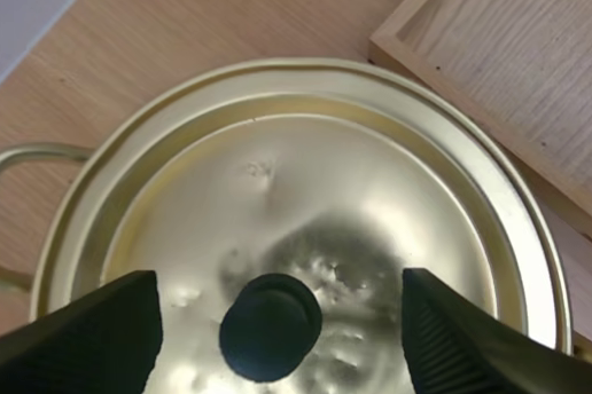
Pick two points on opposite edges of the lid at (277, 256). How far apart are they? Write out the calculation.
Physical size ≈ 16.9 cm
Endpoints: (43, 256), (557, 256)
Apparent size = 557 − 43 = 514 px
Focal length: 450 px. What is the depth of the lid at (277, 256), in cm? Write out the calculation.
Depth = focal length × physical size ÷ apparent size = 450 × 16.9 ÷ 514 = 14.8 cm
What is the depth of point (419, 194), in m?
0.146
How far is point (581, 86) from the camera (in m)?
0.207
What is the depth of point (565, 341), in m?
0.132
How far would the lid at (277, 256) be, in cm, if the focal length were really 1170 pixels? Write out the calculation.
Depth = focal length × physical size ÷ apparent size = 1170 × 16.9 ÷ 514 = 38.5 cm
